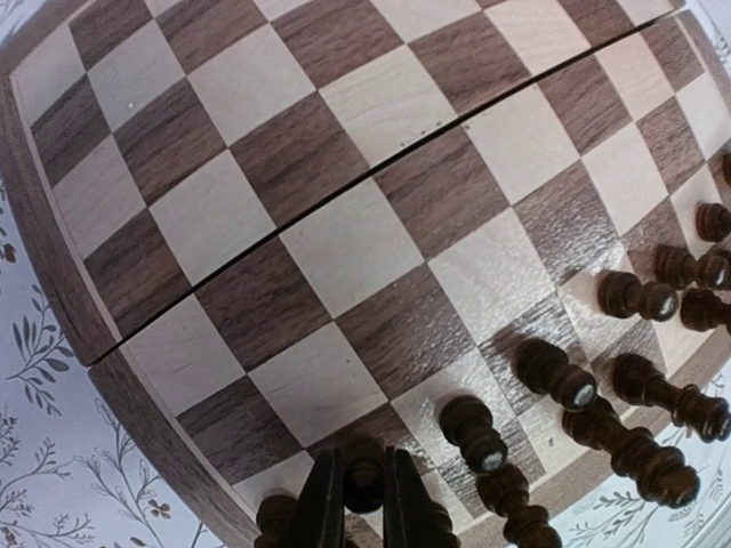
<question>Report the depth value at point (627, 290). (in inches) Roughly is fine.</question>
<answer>approximately 4 in</answer>
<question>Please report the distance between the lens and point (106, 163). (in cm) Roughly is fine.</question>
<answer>approximately 10 cm</answer>
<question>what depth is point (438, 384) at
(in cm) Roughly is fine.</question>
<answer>approximately 11 cm</answer>
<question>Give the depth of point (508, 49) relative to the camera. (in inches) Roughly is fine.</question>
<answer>approximately 4 in</answer>
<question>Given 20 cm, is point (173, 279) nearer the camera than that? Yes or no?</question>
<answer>yes</answer>
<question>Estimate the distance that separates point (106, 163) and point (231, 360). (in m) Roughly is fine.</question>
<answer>approximately 0.07 m</answer>
